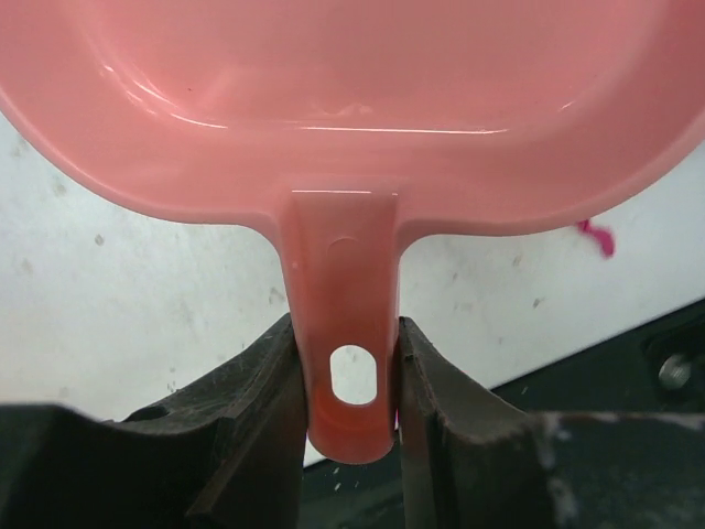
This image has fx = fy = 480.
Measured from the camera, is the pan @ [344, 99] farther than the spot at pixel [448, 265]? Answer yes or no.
No.
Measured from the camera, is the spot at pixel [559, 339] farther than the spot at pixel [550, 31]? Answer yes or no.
Yes.
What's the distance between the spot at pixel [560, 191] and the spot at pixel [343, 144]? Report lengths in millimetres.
approx 44 mm
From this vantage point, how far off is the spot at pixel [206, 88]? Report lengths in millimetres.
Close to 100 mm.
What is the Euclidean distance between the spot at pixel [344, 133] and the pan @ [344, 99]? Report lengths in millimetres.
Approximately 7 mm.
